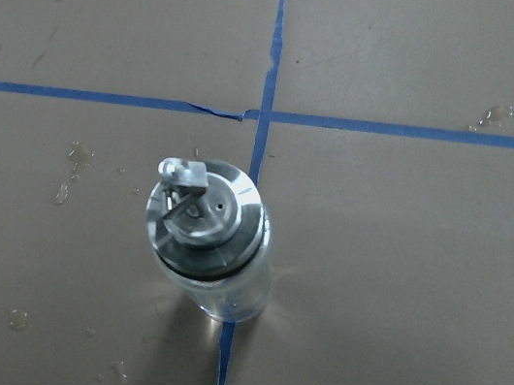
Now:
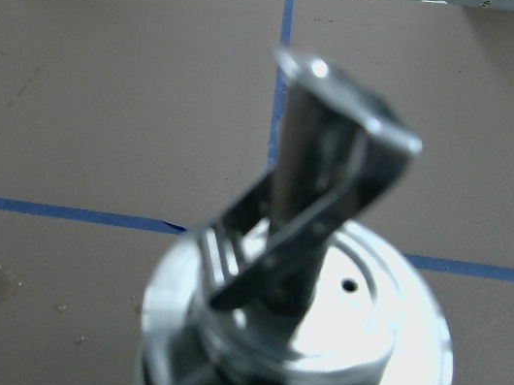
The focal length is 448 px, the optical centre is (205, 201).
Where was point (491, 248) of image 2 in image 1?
[445, 114]
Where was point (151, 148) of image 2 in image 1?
[177, 35]
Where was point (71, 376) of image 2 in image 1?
[133, 214]
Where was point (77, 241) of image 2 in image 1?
[127, 122]
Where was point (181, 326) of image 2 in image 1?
hidden
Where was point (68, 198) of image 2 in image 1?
[116, 86]
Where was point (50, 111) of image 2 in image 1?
[93, 2]
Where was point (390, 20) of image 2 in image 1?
out of view
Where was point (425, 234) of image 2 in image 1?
[393, 104]
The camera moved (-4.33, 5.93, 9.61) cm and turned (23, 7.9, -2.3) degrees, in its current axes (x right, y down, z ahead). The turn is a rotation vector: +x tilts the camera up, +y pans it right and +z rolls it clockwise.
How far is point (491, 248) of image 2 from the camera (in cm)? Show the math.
Same point in image 1: (445, 114)
Lens distortion: small
With the camera's turn undone = (445, 114) rotated by (-23, -7.9, 2.3) degrees = (371, 304)
Disparity in x = 371 - 491 = -120 px
Pixels from centre = 371 - 205 = 166 px
Depth = (focal length · move right - pixels from centre · move ahead) / disparity = (448 · (-4.33) - 166 · 9.61) / (-120) = (-1939.84 - 1595.26) / (-120) = -3535.1 / (-120) = 29.5 cm
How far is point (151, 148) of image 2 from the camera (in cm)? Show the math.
Same point in image 1: (177, 35)
Lens distortion: small
With the camera's turn undone = (177, 35) rotated by (-23, -7.9, 2.3) degrees = (120, 219)
Disparity in y = 219 - 148 = 71 px
Pixels from centre = 219 - 201 = 18 px
Depth = (focal length · move down - pixels from centre · move ahead) / disparity = (448 · 5.93 - 18 · 9.61) / 71 = (2656.64 - 172.98) / 71 = 2483.66 / 71 = 35.0 cm
